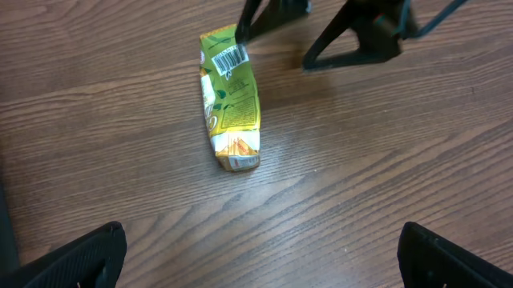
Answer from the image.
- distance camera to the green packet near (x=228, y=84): 9.4 in
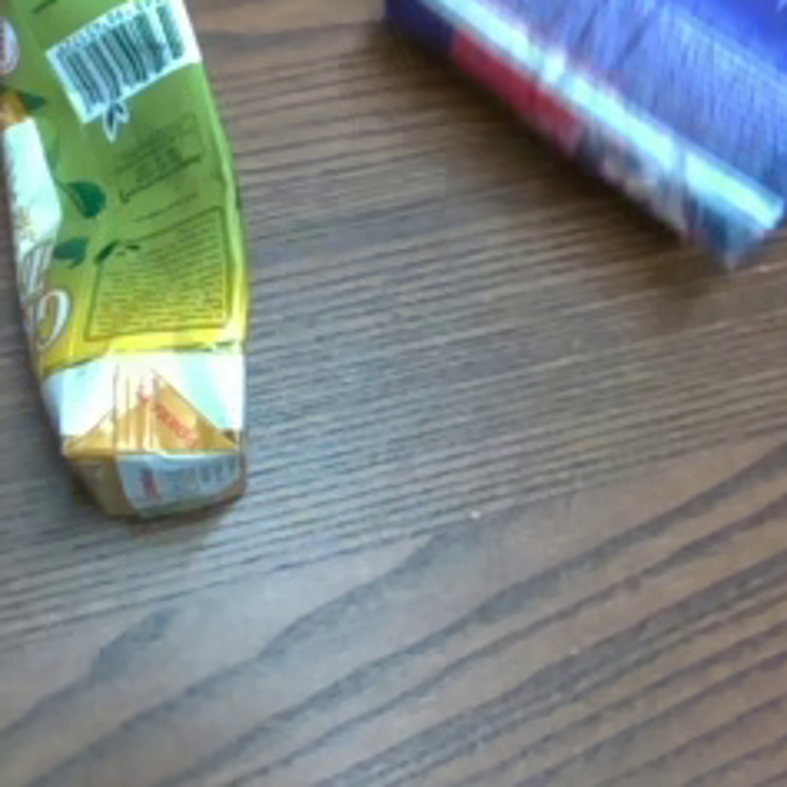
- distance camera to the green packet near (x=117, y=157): 9.4 in
